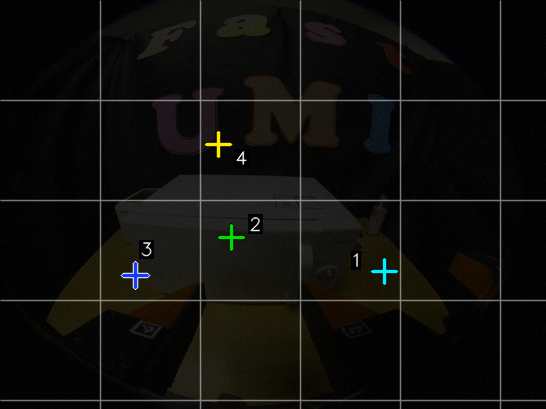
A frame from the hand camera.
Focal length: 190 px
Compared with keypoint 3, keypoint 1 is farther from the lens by 8.0 cm.
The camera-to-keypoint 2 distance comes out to 24.0 cm.
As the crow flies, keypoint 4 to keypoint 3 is 56.8 cm.
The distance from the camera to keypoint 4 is 60.8 cm.
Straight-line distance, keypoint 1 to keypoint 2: 47.9 cm.
